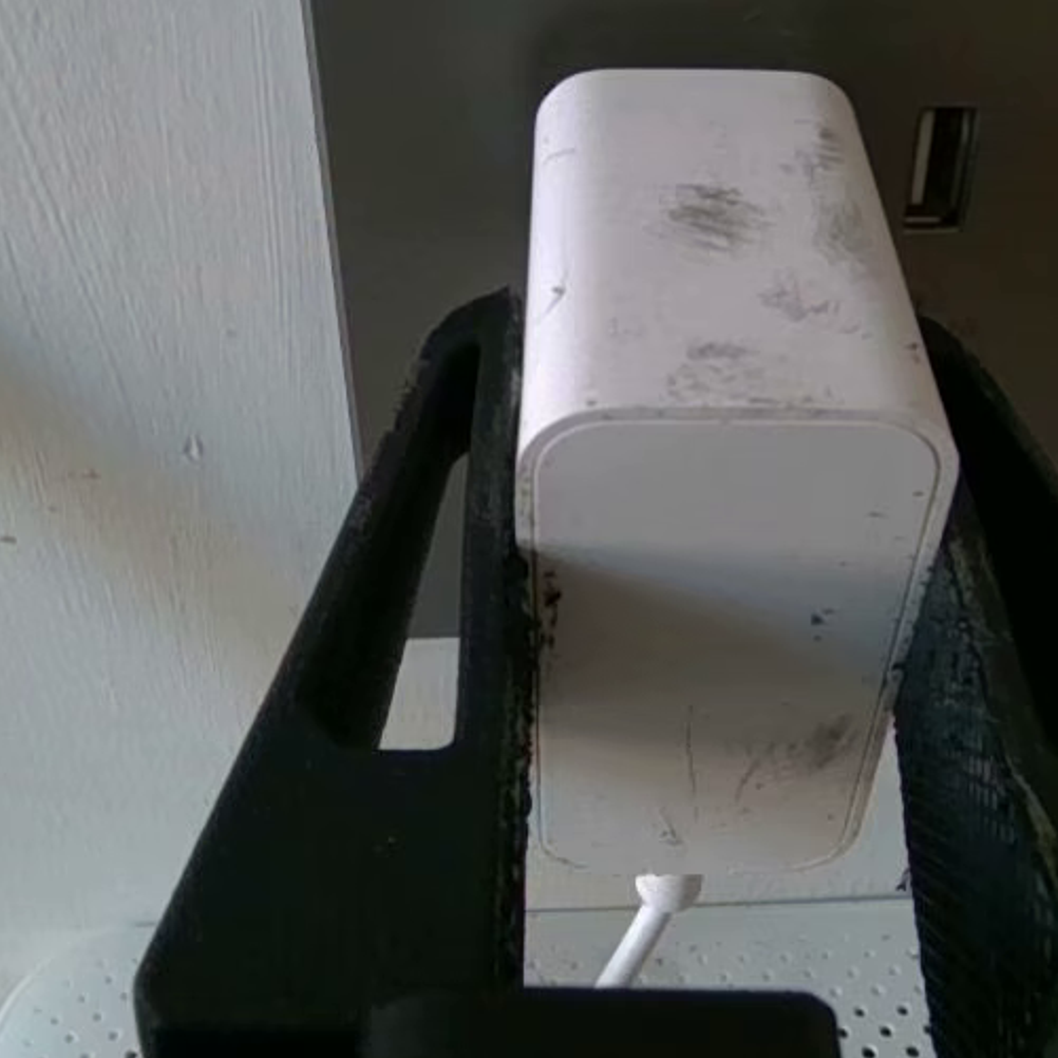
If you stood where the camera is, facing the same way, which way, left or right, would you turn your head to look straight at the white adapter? right
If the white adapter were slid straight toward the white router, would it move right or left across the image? left
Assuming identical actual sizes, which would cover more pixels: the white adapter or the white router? the white adapter
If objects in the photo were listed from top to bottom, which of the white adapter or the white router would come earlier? the white adapter
